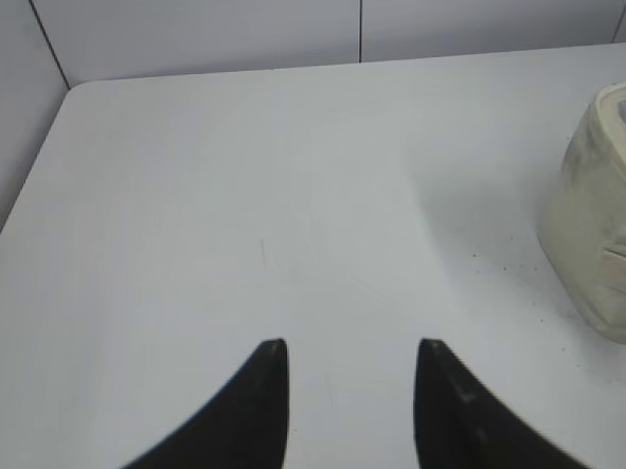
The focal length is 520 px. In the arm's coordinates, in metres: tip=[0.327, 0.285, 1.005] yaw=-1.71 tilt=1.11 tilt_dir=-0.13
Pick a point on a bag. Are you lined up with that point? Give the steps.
Bag: at (620, 227)
Spot straight below the gripper: below the image
Gap right in the image ≈ 0.174 m
Gap up in the image ≈ 0.180 m
Image right, in the arm's axes = (cos(yaw), sin(yaw)) = (cos(-1.71), sin(-1.71)) = (-0.139, -0.990)
Image up, in the arm's axes = (-sin(yaw), cos(yaw)) = (0.990, -0.139)
Move = gap right × image right + gap up × image up = 0.174 × (-0.139, -0.990) + 0.180 × (0.990, -0.139) = (0.154, -0.197) m
New position = tip + move = (0.327, 0.285) + (0.154, -0.197) = (0.481, 0.088) m
Distance to move = √(0.154² + (-0.197)²) = 0.250 m
Lined up (within 0.02 m)? 0.250 ≥ 0.02, so no
